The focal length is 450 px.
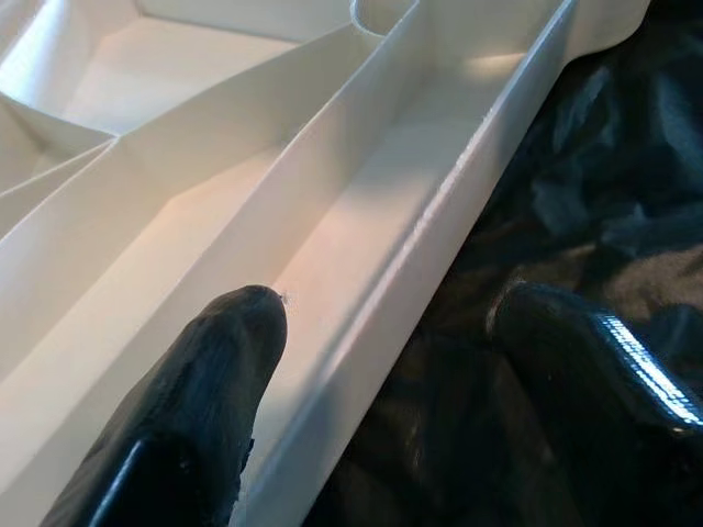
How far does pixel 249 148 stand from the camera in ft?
0.60

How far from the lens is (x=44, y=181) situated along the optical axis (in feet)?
0.55

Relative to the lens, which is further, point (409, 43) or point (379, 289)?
point (409, 43)

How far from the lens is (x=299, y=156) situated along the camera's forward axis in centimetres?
14.2

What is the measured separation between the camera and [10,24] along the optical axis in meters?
0.21

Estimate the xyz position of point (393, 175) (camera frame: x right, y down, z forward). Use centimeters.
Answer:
(1.4, -3.2, 16.2)

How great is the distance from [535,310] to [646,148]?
9.1cm

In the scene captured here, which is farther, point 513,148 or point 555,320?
point 513,148

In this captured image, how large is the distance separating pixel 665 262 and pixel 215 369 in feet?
0.38

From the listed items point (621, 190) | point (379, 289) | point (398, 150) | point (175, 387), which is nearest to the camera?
point (175, 387)

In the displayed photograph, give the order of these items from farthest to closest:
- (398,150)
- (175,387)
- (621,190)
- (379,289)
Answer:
(398,150), (621,190), (379,289), (175,387)

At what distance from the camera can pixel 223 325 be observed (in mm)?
75

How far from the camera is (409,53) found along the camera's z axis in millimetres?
163

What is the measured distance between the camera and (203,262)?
0.13 metres

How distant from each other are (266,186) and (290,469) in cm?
8.4

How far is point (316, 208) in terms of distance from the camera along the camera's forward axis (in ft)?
0.50

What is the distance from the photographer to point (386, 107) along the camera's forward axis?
0.544 ft

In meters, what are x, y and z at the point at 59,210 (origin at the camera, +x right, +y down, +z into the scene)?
(-0.105, -0.018, 0.155)

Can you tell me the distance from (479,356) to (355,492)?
1.81 inches

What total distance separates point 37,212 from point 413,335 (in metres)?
0.13

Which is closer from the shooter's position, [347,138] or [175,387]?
[175,387]

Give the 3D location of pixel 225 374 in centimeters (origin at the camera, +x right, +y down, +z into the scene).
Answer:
(-2.0, 1.7, 6.8)

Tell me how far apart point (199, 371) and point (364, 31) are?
130 mm
